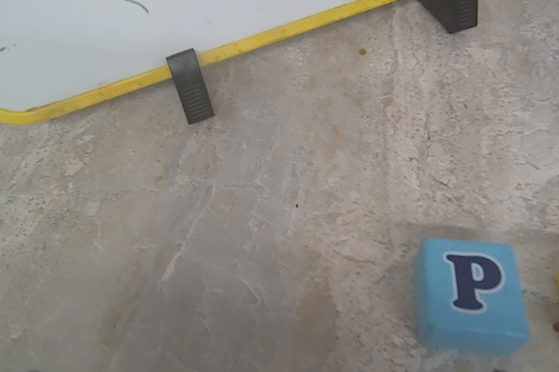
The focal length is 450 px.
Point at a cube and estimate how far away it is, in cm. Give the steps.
Location: (470, 310)
Edges: (416, 296), (521, 296)
Apparent span = 521 − 416 = 105 px
Actual span ≈ 3.1 cm
Depth = focal length × actual span / apparent span = 450 × 3.1 / 105 = 13.3 cm
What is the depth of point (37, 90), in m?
0.19
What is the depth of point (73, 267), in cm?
17.4
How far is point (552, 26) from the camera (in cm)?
21.8
